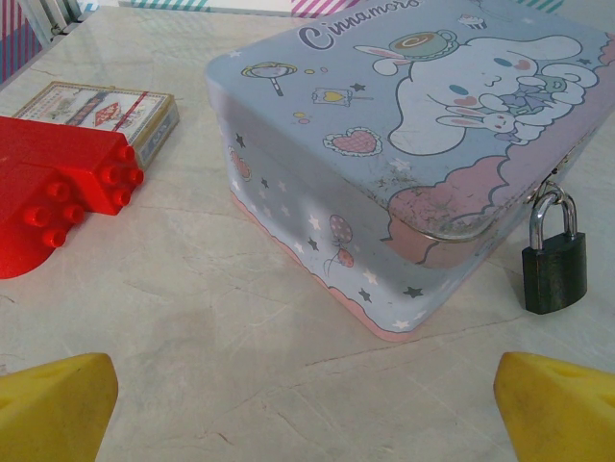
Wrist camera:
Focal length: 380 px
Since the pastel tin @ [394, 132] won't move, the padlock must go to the left in the image to meet it.
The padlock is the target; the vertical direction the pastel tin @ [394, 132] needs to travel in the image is down.
